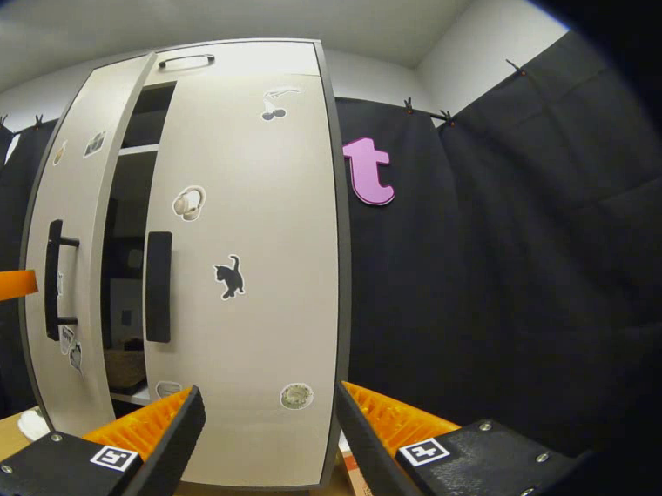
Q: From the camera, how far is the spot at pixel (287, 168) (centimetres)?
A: Maybe 35.4cm.
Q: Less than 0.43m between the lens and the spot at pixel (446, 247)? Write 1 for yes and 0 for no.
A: 0
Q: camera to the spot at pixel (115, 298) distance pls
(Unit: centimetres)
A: About 52.2cm.
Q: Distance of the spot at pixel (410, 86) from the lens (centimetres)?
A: 158.3cm.
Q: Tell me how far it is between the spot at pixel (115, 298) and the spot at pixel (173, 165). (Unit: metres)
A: About 0.463m.
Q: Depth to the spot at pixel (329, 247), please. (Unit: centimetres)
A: The camera is 35.1cm from the spot at pixel (329, 247).
